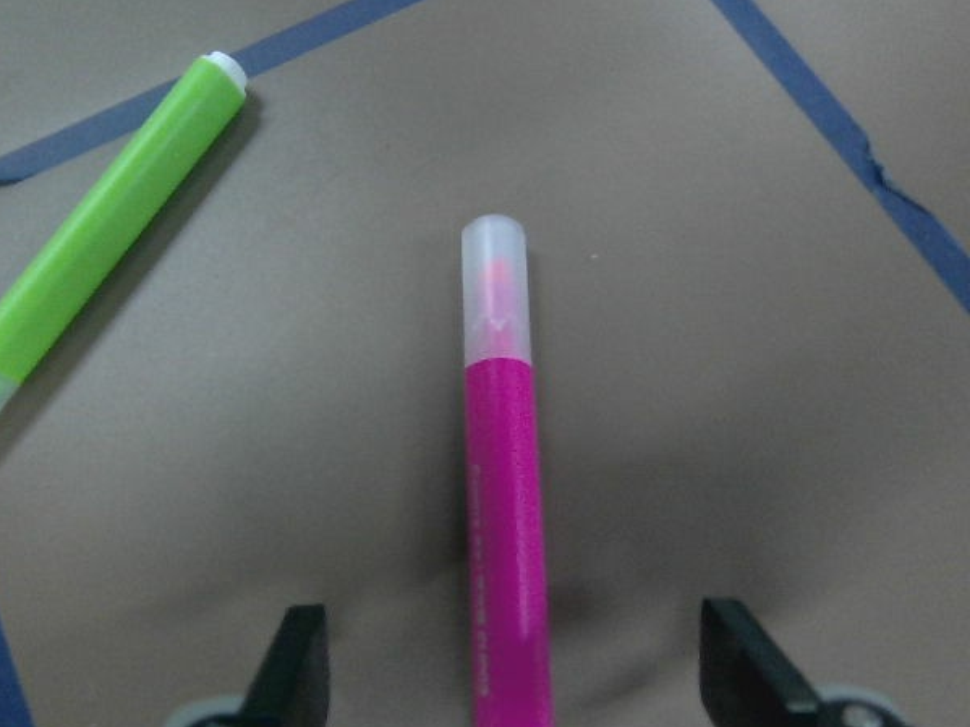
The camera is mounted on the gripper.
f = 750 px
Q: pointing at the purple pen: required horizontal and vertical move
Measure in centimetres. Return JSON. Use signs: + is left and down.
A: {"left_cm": 0.1, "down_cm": -2.9}
